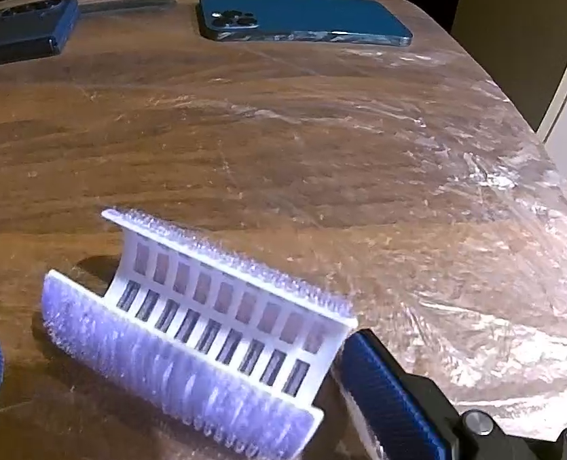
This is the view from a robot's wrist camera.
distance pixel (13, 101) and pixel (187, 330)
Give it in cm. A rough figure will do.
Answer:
17 cm
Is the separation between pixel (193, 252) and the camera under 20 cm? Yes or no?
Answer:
yes
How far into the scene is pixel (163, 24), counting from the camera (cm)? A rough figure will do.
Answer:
25 cm
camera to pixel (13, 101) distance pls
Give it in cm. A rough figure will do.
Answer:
19 cm
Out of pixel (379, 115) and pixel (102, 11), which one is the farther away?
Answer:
pixel (102, 11)
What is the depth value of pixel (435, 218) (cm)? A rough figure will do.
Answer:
17 cm
